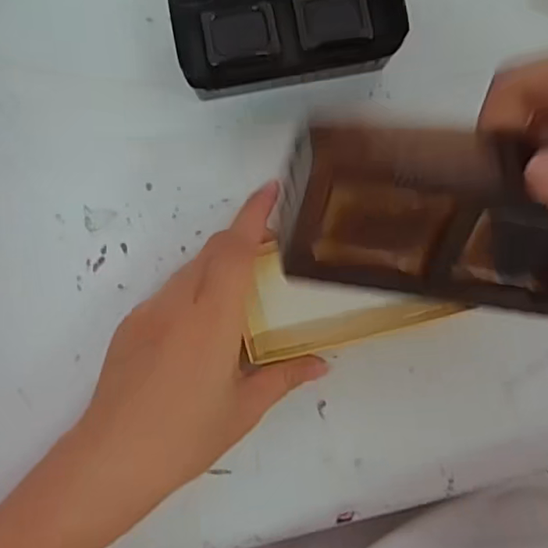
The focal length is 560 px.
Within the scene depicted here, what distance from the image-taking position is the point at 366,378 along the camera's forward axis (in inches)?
12.08

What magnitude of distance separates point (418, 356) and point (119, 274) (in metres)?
0.17

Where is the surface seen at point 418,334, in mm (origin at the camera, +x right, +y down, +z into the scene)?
(78, 32, 306)

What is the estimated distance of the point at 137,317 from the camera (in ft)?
0.85

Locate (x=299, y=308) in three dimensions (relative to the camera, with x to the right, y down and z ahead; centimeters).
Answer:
(1.4, 1.8, 30.9)

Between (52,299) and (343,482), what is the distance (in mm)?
184

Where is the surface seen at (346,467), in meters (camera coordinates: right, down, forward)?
(0.039, 0.101, 0.305)

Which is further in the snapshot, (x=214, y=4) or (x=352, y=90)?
(x=352, y=90)

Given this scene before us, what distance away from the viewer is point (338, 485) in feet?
1.00

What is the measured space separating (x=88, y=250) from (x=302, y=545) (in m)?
0.22

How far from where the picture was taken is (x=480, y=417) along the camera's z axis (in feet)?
1.00

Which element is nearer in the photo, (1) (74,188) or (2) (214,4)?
(2) (214,4)

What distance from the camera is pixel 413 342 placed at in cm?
30.6

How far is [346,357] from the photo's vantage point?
1.004 ft

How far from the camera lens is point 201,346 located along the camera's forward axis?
0.778 feet

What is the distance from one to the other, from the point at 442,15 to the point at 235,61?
0.406ft

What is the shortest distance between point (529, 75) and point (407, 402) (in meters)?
0.18

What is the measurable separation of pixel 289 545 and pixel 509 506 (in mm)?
131

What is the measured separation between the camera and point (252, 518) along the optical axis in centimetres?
30.3

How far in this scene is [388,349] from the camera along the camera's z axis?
1.006 ft
